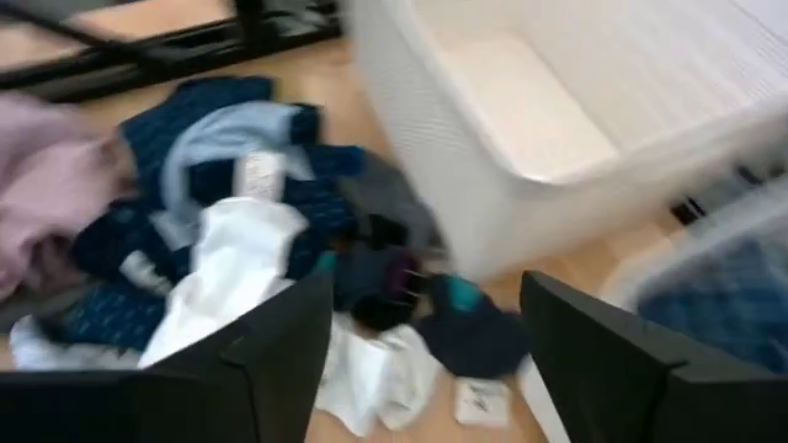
(1) Required end-effector translation to the small white tag @ (479, 400)? Round it.
Solution: 0.06m right, 0.22m down, 0.18m forward
